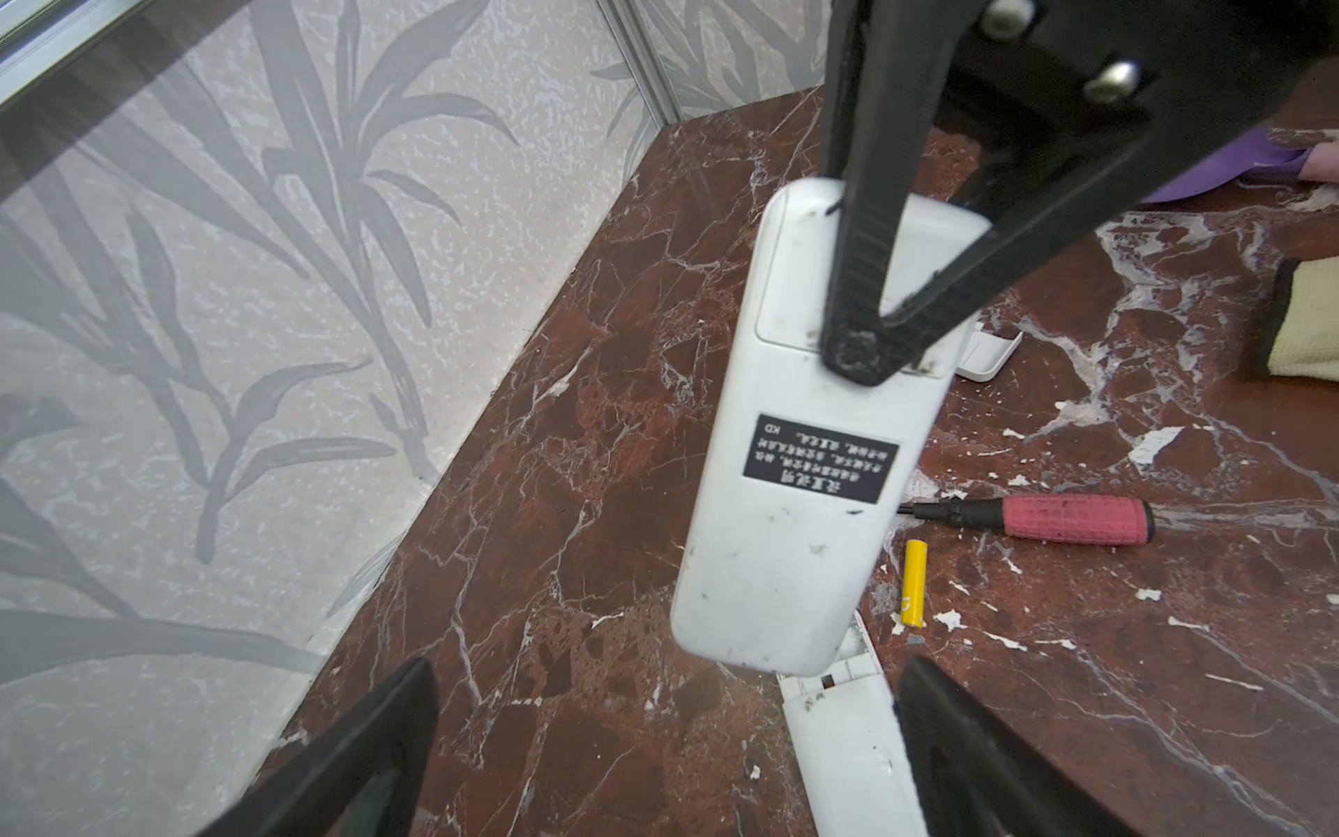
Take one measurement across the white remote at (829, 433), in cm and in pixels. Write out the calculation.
Actual span ≈ 5.2 cm
Opposite edges: (718, 408), (919, 454)
Span in pixels = √((919 − 718)² + (454 − 408)²) = 206 px
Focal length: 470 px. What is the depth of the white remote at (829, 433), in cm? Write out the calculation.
Depth = focal length × actual span / span in pixels = 470 × 5.2 / 206 = 11.9 cm
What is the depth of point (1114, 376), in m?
0.264
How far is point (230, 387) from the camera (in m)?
0.410
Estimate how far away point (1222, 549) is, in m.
0.210
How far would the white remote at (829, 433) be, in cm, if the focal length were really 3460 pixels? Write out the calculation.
Depth = focal length × actual span / span in pixels = 3460 × 5.2 / 206 = 87.3 cm
